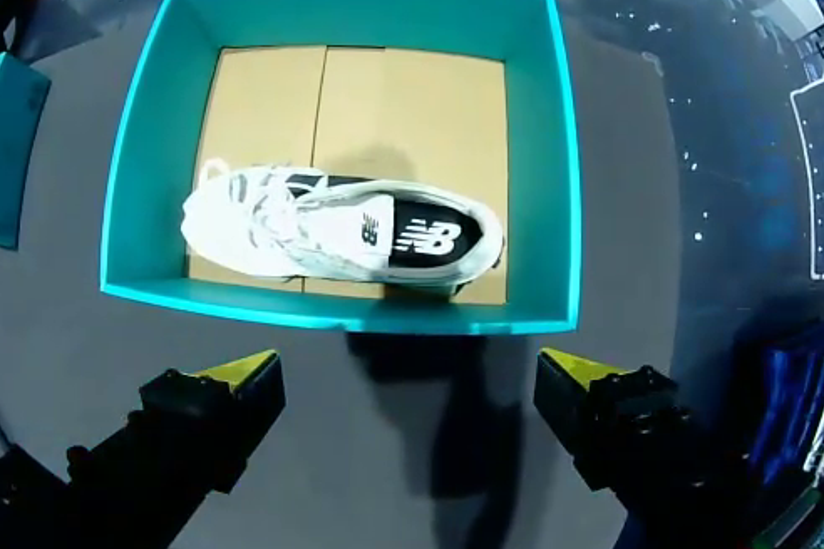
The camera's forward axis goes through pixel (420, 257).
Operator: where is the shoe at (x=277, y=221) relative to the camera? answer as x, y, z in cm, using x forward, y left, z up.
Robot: 27.1, 10.6, 0.7
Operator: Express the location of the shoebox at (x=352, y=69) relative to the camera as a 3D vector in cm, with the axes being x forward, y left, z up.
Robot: 37.3, 6.5, 18.4
